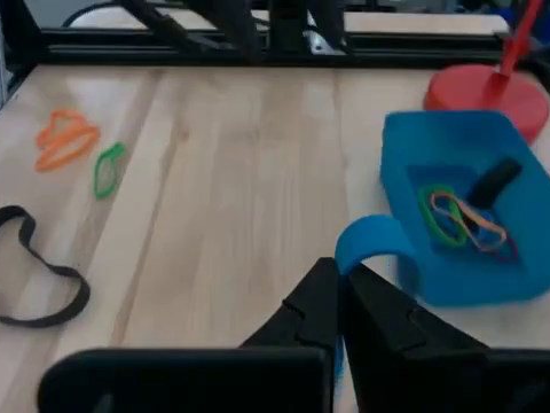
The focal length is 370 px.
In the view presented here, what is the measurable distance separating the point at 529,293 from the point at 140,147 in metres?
0.408

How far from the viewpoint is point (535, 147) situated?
1.369 feet

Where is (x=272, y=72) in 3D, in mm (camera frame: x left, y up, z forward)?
(3, 187, 523)

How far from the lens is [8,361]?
285 millimetres

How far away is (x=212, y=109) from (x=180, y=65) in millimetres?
114

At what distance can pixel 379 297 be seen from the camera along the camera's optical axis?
0.076 metres

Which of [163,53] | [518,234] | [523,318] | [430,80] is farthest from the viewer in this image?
[163,53]

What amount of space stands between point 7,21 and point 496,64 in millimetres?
665

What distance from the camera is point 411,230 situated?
301 millimetres

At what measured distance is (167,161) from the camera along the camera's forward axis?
0.415 m

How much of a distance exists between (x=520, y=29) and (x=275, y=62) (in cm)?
30.3

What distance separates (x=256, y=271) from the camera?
0.326 metres

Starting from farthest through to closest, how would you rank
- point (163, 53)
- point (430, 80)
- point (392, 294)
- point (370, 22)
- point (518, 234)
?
point (370, 22) → point (163, 53) → point (430, 80) → point (518, 234) → point (392, 294)

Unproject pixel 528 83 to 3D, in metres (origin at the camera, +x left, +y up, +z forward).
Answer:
(-0.324, 0.157, 0.451)

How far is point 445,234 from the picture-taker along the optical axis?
1.095 feet

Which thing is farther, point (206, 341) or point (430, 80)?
point (430, 80)

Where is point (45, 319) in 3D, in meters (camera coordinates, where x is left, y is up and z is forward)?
(0.176, -0.087, 0.294)

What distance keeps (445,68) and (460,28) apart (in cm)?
11.9

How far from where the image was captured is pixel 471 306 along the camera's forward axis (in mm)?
296

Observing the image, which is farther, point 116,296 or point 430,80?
point 430,80

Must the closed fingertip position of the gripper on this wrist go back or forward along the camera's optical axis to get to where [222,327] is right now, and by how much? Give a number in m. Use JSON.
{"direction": "forward", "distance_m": 0.187}

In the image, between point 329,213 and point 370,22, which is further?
point 370,22

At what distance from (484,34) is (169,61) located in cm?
47.7

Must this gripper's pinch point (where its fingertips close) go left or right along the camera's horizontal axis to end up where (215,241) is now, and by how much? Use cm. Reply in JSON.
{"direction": "left", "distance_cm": 7.2}

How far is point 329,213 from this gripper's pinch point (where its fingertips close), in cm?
25.9

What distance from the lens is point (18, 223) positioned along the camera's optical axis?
368 mm

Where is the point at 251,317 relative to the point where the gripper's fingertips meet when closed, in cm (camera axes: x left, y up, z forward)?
(3.6, -7.0, 19.2)
